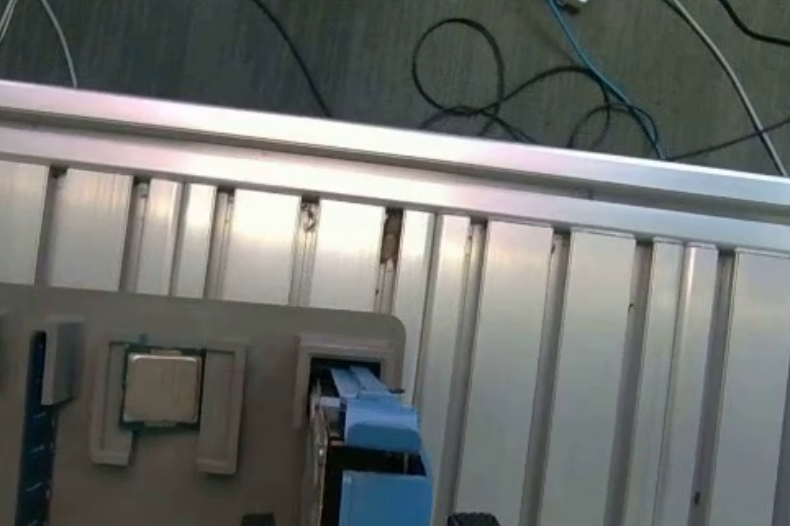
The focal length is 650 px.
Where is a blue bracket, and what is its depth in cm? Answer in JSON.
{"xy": [384, 505], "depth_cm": 14.5}
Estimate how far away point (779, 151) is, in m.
1.17
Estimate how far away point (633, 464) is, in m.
0.30
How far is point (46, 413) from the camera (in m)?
0.28
